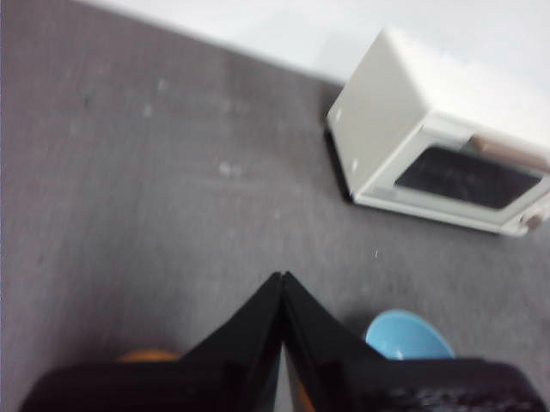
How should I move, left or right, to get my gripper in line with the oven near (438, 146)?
right

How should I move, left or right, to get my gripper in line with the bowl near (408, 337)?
right

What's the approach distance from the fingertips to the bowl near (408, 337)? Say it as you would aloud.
two hundred fifty-six millimetres

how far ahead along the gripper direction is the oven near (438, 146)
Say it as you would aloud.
three hundred eighty-seven millimetres

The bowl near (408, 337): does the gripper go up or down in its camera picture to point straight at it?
down

